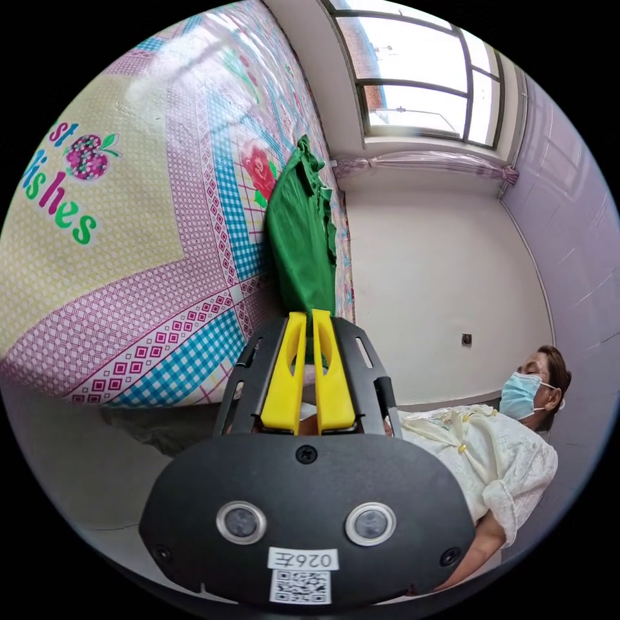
depth margin the surface at x=434, y=254 over the surface at x=267, y=163: 125 cm.
depth margin the surface at x=335, y=185 over the surface at x=187, y=289: 152 cm.
Distance (the surface at x=267, y=163, the surface at x=434, y=254): 181 cm.
the surface at x=372, y=314 depth from viewpoint: 156 cm.
the surface at x=469, y=298 camera distance: 132 cm.
lens-to-surface at x=356, y=312 distance: 161 cm.
